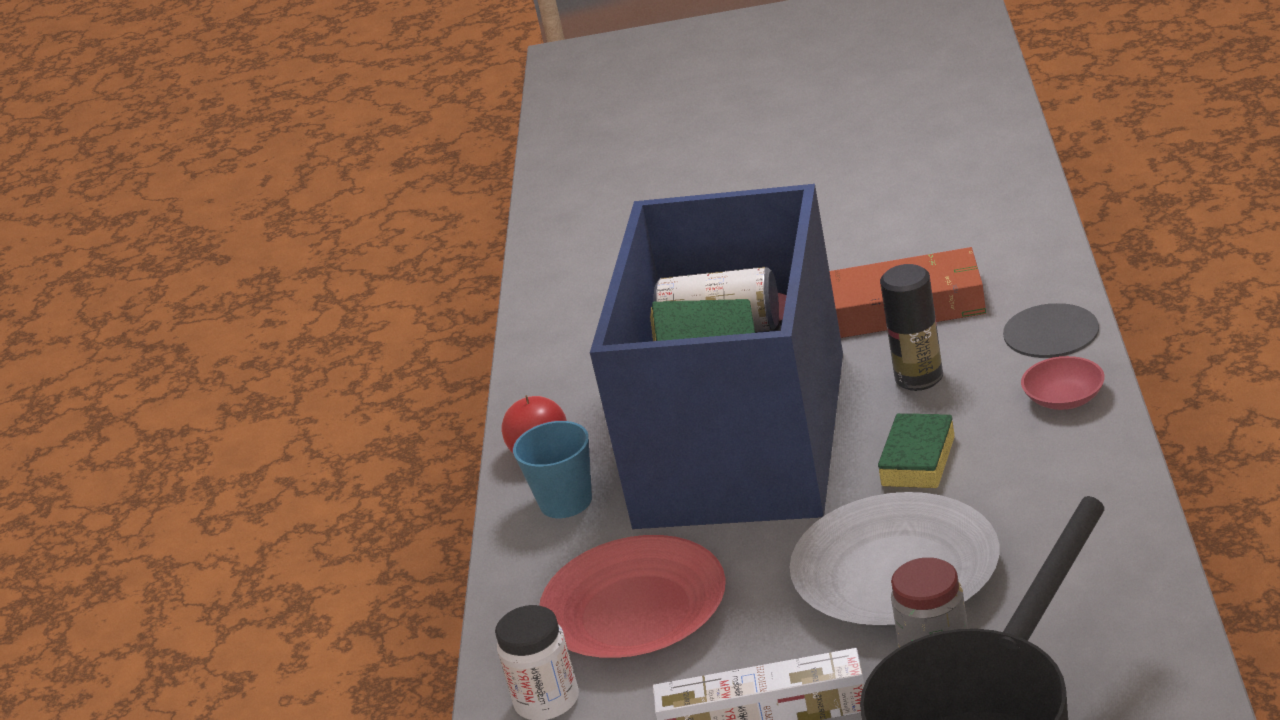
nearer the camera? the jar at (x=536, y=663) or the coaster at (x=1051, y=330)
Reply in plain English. The nearer one is the jar.
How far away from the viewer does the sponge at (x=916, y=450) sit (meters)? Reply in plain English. 2.19 m or so.
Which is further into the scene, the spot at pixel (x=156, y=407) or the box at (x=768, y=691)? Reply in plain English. The spot at pixel (x=156, y=407), by depth.
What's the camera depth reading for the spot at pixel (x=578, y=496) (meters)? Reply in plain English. It's about 2.25 m away.
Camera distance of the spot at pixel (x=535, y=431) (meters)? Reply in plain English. It's roughly 2.27 m from the lens.
